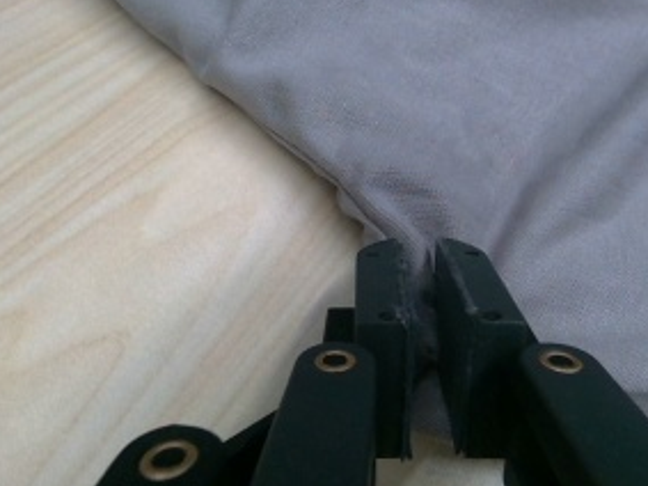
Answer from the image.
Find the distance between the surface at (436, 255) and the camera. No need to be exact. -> 10 centimetres
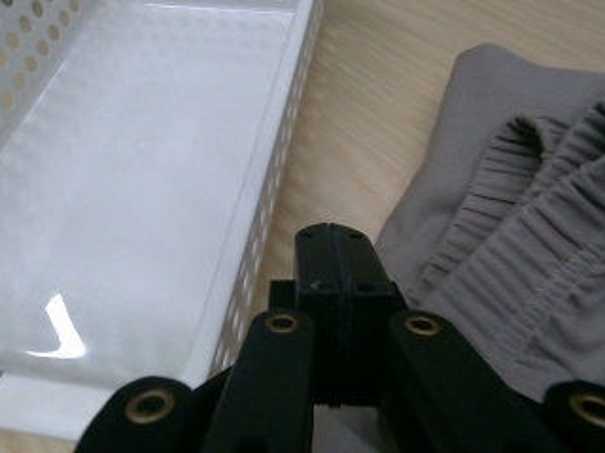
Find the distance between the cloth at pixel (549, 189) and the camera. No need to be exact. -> 12 centimetres
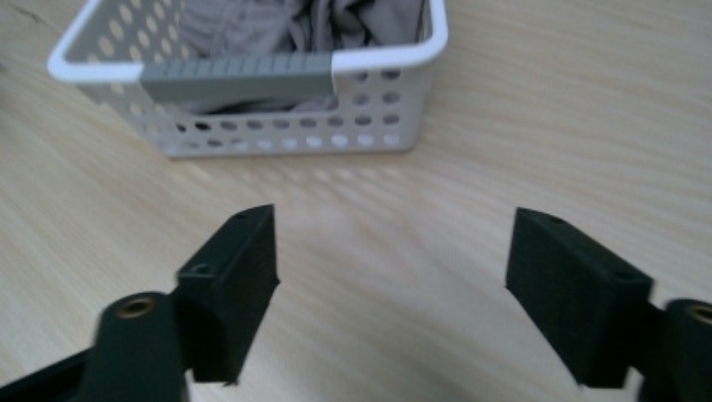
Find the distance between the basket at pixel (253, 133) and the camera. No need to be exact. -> 20 centimetres
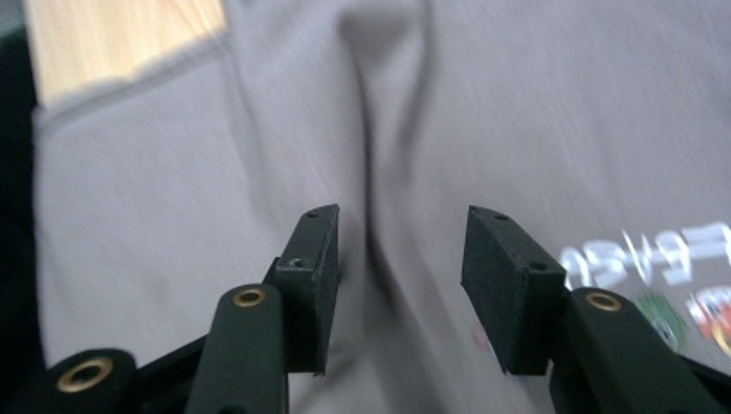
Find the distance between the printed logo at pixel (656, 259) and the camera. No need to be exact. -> 12 centimetres
